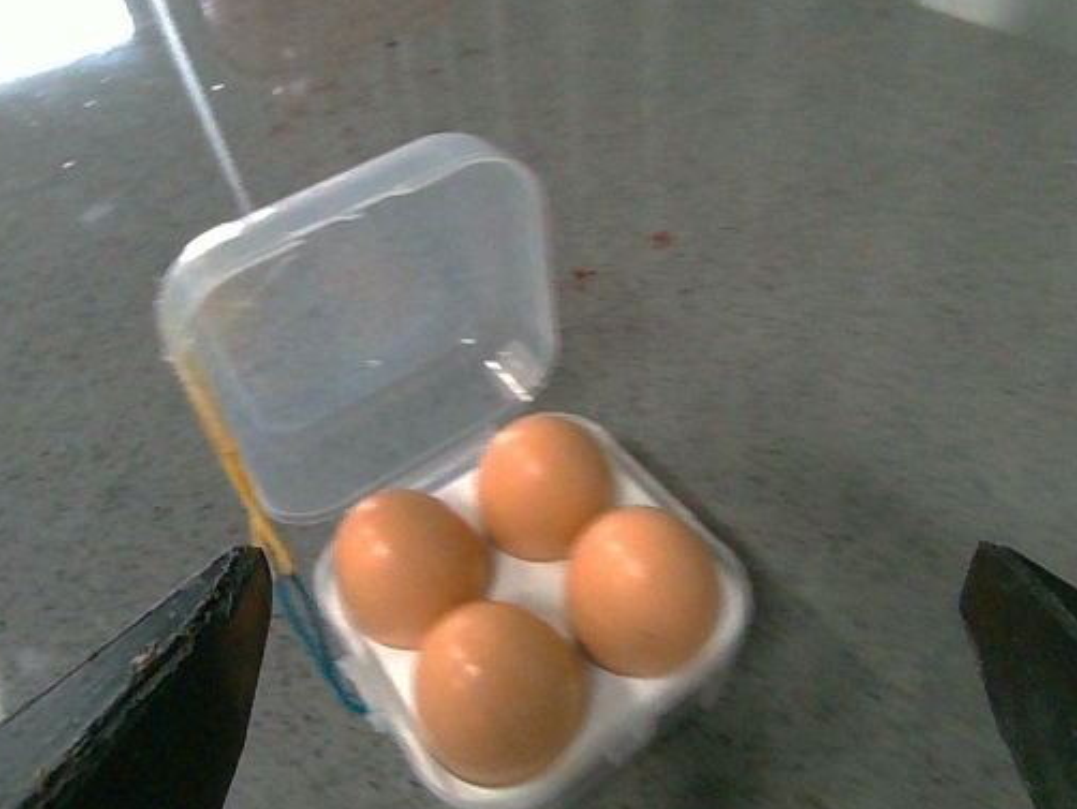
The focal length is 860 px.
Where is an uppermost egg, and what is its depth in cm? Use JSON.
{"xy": [546, 481], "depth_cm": 24.4}
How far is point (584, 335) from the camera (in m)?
0.374
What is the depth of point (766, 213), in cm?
42.2
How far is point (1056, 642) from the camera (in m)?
0.082
